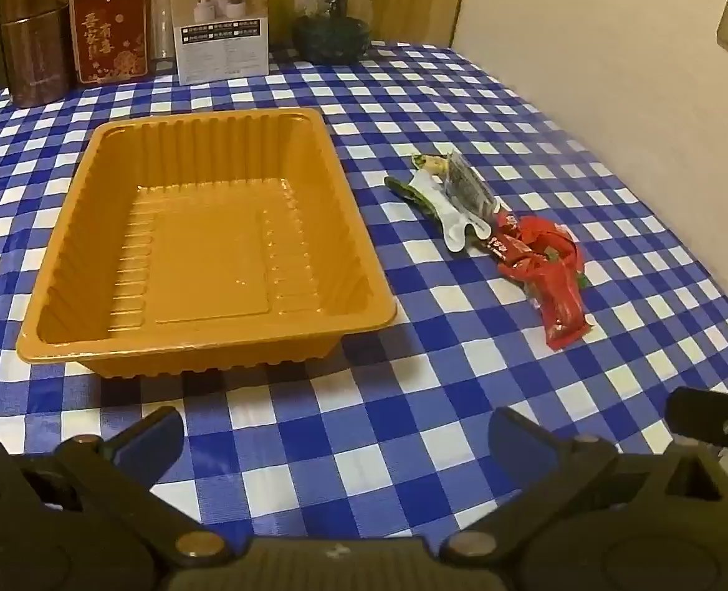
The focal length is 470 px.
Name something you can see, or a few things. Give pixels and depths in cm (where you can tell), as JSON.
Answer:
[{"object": "glass jar", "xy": [334, 10]}, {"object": "white carton", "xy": [222, 17], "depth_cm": 53.0}, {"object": "orange ribbed plastic tray", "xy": [57, 334]}, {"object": "brown tin", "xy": [35, 38], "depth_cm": 44.5}, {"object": "red box", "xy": [110, 29], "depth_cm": 50.1}]

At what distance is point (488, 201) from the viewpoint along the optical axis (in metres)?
0.396

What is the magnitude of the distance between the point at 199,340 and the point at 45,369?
138 mm

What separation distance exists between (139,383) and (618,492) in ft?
0.901

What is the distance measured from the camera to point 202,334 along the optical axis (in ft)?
0.764

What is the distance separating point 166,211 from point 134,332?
13.9 centimetres

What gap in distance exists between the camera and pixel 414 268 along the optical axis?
37.9 cm

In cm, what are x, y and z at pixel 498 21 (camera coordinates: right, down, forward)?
(24.5, -48.4, 69.6)

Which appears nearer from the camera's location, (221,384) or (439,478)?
(439,478)

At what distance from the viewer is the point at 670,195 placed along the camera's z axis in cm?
48.6

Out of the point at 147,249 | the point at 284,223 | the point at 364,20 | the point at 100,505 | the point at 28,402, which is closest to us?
the point at 100,505

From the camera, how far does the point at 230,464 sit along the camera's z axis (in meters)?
0.247

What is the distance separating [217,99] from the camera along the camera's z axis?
0.555m

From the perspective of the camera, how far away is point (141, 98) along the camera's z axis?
543 millimetres

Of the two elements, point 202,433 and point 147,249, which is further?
point 147,249

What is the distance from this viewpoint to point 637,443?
0.287 meters

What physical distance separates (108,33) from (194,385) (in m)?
0.545

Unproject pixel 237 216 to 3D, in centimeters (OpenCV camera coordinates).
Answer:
(-11.2, -7.0, 39.6)
